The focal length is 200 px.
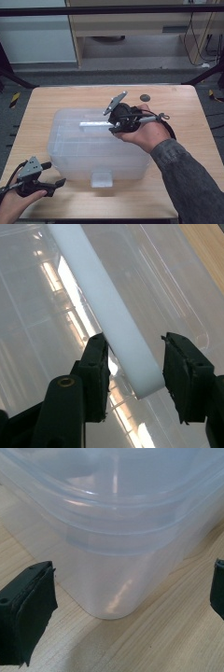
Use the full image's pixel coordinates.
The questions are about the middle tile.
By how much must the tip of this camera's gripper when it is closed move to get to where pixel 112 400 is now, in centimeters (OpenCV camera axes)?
(-1.2, 8.2, 16.9)

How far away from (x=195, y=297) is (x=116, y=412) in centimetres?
24.2

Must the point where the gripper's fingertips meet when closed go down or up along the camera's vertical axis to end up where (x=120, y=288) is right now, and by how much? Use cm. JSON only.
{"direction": "up", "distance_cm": 8.4}

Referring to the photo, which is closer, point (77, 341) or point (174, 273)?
point (77, 341)

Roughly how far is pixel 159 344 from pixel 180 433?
0.441ft

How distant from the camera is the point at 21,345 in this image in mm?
280

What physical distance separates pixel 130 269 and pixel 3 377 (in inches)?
10.03

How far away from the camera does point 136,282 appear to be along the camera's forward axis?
345 millimetres

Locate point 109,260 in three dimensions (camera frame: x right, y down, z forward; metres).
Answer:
(-0.003, -0.128, 0.346)

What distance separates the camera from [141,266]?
356 millimetres

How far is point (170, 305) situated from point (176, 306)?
0.041 ft

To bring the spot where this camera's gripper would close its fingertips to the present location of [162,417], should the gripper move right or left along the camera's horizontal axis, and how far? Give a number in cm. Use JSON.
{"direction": "right", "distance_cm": 5.9}

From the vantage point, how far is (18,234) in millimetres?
326

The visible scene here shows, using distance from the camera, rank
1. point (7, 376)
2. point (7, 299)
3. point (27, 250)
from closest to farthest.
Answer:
point (7, 376) → point (7, 299) → point (27, 250)

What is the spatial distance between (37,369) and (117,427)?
0.134 m

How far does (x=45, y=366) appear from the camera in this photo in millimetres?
278

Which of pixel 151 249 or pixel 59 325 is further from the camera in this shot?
pixel 151 249

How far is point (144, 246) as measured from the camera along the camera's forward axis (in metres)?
0.369

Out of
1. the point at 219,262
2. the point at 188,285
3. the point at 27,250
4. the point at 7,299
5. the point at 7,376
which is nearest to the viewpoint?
the point at 7,376

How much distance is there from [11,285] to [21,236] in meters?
0.089

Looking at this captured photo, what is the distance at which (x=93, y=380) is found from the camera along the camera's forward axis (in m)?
0.075

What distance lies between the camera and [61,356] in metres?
0.285

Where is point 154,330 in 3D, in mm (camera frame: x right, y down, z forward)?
(69, -8, 326)

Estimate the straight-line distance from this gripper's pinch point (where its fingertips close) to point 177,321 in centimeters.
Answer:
25.0

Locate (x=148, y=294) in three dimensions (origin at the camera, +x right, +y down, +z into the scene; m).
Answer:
(0.062, -0.071, 0.343)

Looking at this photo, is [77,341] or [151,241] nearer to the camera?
[77,341]

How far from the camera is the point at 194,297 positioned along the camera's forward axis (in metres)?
0.360
